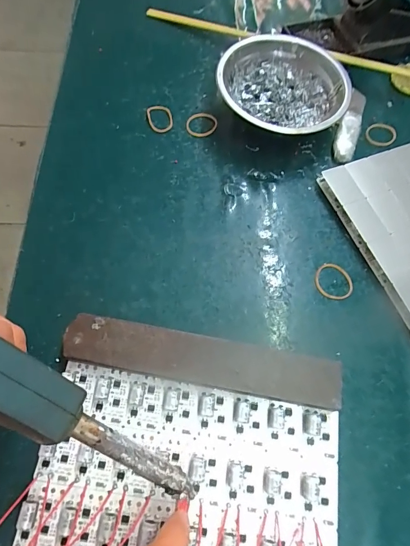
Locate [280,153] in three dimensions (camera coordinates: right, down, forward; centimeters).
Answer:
(7.4, -11.7, 34.2)

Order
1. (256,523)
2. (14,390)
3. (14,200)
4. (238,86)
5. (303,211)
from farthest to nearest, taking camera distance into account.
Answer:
(14,200) → (238,86) → (303,211) → (256,523) → (14,390)

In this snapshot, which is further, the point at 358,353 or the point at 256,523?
the point at 358,353

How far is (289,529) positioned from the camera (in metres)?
0.23

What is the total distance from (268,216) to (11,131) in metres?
1.34

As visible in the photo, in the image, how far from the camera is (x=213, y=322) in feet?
0.92

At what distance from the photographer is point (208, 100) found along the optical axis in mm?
365

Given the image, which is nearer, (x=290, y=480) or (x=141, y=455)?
(x=141, y=455)

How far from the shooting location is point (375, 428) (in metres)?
0.26

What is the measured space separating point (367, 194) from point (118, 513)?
12.43 inches

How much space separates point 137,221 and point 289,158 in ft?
0.53

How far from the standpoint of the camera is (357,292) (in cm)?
29.4

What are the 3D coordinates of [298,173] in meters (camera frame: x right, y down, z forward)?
(0.090, -0.096, 0.336)

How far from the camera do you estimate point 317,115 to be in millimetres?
352

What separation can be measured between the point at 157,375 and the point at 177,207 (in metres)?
0.15

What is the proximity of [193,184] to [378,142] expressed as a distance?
19.7cm

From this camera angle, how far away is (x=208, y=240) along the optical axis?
30.7cm

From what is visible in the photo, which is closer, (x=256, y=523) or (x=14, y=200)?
(x=256, y=523)

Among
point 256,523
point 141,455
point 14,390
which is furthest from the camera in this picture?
point 256,523

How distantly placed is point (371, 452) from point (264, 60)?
36.4 cm

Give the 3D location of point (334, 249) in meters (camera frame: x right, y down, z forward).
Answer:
(0.114, -0.021, 0.307)

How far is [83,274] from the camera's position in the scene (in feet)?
0.95

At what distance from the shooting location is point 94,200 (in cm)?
31.7
